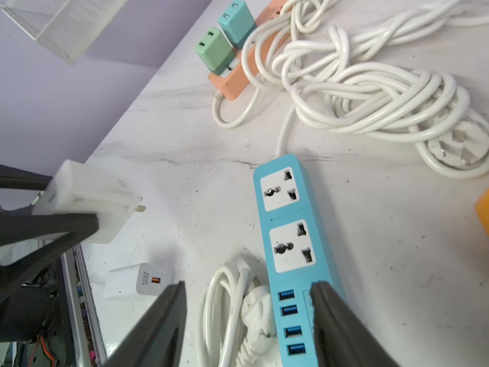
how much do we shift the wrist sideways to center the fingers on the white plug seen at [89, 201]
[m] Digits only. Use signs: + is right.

-0.117

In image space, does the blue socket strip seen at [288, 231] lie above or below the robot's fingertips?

above

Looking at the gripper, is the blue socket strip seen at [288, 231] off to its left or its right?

right

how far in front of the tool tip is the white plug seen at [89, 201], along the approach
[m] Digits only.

0.082

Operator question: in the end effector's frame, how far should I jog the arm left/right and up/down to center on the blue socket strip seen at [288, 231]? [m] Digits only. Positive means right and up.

(0.035, -0.055)

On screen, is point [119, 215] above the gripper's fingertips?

yes

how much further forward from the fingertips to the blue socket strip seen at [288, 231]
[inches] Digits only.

3.7

